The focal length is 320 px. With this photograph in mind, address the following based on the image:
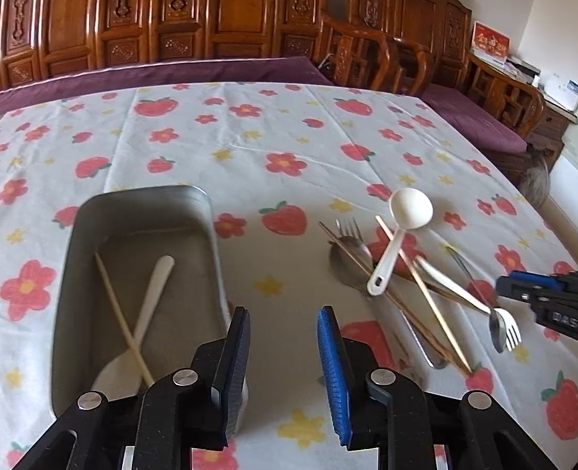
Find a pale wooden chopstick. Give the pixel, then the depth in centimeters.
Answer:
(128,332), 21.6 centimeters

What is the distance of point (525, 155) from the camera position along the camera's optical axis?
104.3cm

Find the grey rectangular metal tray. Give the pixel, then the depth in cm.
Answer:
(202,215), 29.2 cm

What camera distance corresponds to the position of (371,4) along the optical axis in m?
1.108

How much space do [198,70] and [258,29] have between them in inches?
13.23

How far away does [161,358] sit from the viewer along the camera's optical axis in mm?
216

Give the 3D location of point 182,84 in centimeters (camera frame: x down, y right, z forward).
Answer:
(-30.9, -21.8, 58.4)

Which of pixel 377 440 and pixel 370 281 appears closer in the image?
pixel 377 440

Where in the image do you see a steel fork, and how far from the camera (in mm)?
(351,231), 347 mm

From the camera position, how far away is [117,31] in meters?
0.921

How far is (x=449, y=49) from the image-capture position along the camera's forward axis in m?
1.271

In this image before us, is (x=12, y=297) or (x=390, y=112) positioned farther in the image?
(x=390, y=112)

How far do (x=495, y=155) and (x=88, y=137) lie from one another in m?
1.229

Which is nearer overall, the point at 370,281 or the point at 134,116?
the point at 370,281

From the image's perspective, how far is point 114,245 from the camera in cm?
28.1

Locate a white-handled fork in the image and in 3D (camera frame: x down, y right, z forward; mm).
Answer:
[508, 325], at (94, 228, 268)

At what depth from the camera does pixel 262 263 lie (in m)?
0.299

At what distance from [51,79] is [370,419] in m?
1.399

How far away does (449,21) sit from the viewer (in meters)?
1.190

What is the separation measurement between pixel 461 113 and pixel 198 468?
4.079ft

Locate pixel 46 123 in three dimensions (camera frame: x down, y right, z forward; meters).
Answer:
(-0.205, -0.444, 0.439)
